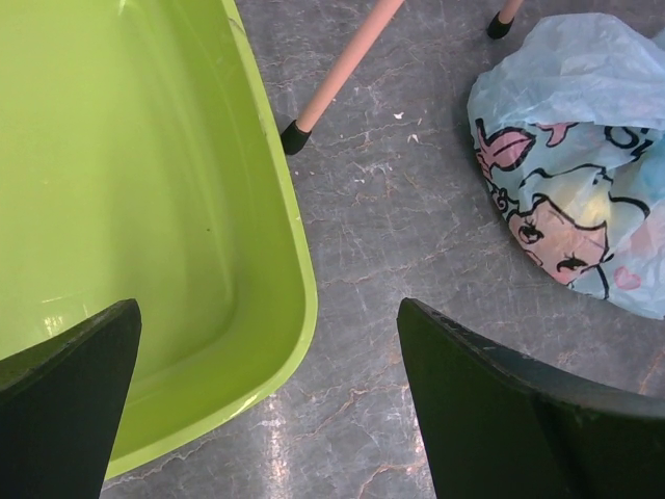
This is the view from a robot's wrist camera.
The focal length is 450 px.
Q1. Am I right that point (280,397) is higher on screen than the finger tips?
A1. no

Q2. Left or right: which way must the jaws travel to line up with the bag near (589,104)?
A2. right

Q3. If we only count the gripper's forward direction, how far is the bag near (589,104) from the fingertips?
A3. 22.8 cm

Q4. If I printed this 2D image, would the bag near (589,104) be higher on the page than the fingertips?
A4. yes

